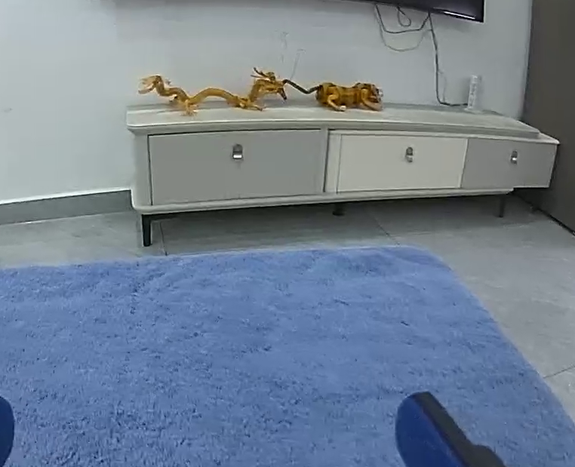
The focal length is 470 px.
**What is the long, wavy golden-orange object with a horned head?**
It is a dragon figurine.

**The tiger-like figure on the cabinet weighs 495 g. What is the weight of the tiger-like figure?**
495 g

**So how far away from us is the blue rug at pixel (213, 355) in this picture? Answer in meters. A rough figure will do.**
0.4

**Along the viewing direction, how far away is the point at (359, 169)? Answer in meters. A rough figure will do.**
1.6

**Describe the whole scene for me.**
This is a room with a pale wall, grey floor tiles and a soft blue rug in the foreground. A low grey and white cabinet stands against the wall with golden-orange animal figures on top, and the bottom of a dark screen and some hanging cables show above it. Dark blue gripper parts are visible at the bottom edge of the view.

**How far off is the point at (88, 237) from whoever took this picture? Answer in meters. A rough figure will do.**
1.5

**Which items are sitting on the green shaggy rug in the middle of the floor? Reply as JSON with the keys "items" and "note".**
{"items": [], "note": "The shaggy rug is blue, not green, and nothing is sitting on it."}

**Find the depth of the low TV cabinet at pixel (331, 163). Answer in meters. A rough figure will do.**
1.6

